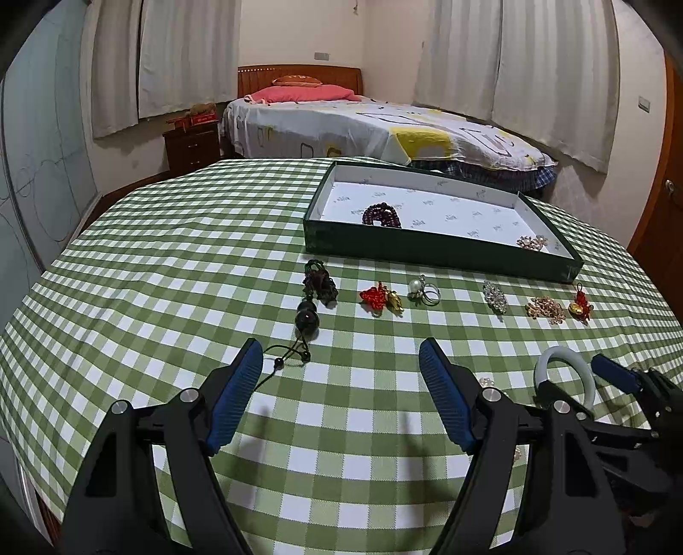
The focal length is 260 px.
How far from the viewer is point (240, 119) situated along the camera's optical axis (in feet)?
5.024

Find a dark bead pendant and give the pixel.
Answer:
(314,294)

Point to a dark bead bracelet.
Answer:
(380, 214)

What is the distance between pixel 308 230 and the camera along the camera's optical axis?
238mm

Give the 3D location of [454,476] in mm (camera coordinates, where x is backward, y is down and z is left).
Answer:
(-104, 111, -62)

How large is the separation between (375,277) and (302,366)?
10.6cm

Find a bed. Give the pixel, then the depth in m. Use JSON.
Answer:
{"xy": [363, 127], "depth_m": 0.614}

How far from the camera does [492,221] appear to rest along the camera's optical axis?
340mm

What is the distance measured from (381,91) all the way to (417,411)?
2.935 metres

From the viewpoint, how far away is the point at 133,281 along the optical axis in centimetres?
20.8

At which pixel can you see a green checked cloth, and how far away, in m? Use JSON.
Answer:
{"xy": [170, 273], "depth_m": 0.222}

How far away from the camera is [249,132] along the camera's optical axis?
1392mm

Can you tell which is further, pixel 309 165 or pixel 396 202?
pixel 309 165

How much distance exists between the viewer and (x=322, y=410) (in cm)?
13.8

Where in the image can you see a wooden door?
(658, 192)

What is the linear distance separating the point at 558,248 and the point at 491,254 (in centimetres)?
15.4

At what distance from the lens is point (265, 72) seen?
1.839m

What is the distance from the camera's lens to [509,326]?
0.621ft

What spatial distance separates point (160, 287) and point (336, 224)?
6.95 inches

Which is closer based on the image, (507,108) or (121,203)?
(121,203)

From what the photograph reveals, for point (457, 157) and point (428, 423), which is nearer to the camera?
point (428, 423)

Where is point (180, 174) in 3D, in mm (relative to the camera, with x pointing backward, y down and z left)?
(-1726, -813, 1306)

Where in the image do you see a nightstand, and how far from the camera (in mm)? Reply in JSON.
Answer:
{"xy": [192, 145], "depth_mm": 1639}
